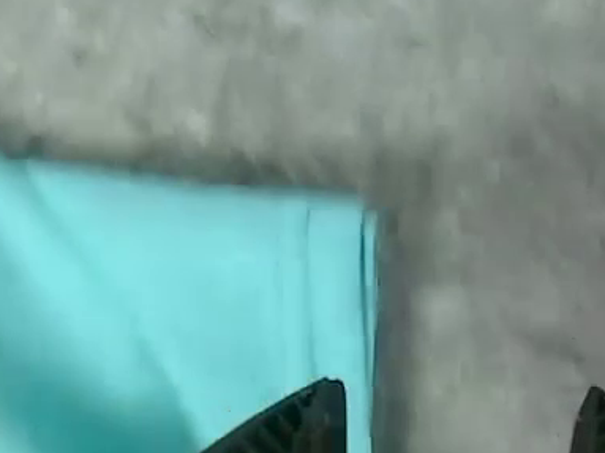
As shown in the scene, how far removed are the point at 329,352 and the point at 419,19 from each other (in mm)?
84

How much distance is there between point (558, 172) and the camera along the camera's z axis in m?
0.173

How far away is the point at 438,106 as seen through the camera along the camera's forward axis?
17.5 centimetres

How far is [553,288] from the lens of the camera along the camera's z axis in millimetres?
176

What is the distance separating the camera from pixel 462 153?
175mm

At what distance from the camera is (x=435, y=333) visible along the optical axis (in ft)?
0.588

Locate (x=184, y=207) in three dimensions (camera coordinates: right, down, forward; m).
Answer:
(-0.028, -0.004, 0.178)

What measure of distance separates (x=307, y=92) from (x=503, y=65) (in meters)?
0.048

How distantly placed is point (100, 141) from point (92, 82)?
0.045ft

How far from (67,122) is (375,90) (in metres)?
0.074

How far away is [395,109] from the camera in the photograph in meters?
0.176

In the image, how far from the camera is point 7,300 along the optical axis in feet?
0.602

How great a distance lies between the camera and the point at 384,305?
180mm

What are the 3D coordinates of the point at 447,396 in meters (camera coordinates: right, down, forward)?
(0.038, 0.044, 0.180)

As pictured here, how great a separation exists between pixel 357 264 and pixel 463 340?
3.6 centimetres

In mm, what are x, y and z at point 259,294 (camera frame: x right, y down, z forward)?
(-10, 17, 176)

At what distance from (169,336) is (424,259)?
66mm

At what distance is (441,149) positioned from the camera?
17.6 cm
